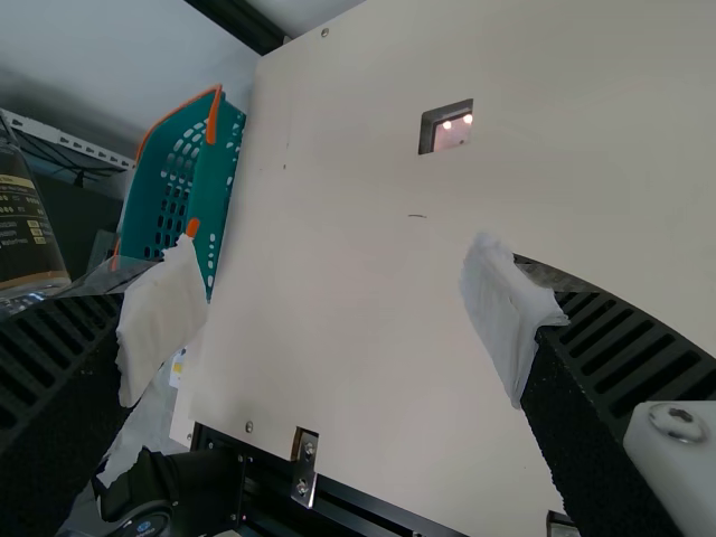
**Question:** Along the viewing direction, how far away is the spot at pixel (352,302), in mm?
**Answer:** 500 millimeters.

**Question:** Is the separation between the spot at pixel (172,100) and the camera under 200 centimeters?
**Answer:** Yes.

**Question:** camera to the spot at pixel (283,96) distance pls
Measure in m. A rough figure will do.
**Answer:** 0.68 meters.

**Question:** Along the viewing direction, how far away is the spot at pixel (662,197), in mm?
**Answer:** 322 millimeters.

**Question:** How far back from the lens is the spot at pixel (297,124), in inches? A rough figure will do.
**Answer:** 25 inches.

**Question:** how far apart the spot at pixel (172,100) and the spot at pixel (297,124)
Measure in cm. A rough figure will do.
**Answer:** 57 centimeters.

